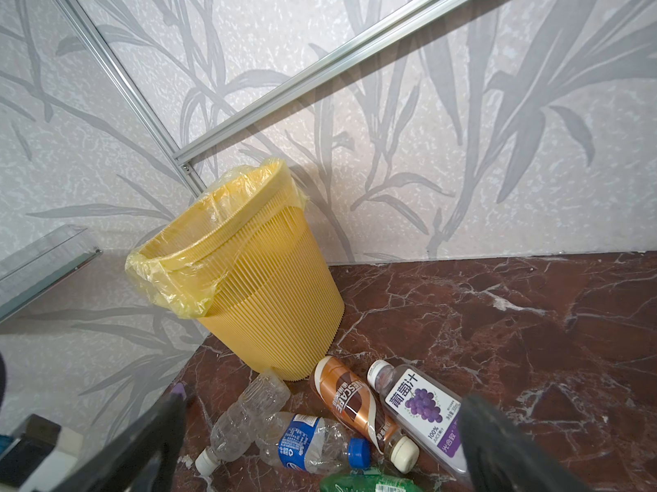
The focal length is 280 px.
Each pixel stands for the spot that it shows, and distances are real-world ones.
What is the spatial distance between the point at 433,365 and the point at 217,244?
341mm

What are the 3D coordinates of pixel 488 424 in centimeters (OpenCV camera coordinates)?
(4.4, 4.6, 7.8)

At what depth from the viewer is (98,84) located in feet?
2.13

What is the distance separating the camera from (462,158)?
0.46 meters

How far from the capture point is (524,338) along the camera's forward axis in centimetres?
38.3

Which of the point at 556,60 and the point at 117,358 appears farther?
the point at 117,358

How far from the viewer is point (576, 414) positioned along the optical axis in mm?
303

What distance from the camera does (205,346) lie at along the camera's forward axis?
2.319ft

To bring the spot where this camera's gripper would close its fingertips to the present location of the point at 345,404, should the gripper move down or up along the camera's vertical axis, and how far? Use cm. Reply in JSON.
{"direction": "down", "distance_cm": 14.3}

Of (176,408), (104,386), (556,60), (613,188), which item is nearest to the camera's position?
(176,408)

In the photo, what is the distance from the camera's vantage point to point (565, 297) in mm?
401

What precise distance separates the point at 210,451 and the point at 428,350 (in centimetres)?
36.5

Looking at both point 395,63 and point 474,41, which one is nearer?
point 474,41

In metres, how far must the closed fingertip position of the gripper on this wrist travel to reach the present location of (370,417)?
0.30

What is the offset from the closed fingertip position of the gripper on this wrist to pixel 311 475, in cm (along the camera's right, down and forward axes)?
(-1.8, 23.7, 27.5)

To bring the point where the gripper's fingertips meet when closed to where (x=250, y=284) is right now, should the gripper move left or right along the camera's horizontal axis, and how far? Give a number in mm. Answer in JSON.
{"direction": "left", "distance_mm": 104}

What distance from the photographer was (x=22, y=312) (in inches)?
20.81

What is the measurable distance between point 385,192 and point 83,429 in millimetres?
818

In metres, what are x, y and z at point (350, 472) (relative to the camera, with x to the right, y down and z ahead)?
(0.027, 0.264, 0.343)

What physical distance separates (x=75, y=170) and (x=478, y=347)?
0.87 metres

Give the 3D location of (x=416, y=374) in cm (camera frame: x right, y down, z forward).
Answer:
(11.3, 15.8, 36.6)

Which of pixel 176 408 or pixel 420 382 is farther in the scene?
pixel 420 382

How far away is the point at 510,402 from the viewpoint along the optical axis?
336 millimetres

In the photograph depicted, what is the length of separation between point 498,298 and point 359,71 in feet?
1.32

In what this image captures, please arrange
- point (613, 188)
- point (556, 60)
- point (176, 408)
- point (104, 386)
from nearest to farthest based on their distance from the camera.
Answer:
point (176, 408) → point (556, 60) → point (613, 188) → point (104, 386)

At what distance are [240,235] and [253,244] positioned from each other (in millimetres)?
24

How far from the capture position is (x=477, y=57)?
379 millimetres
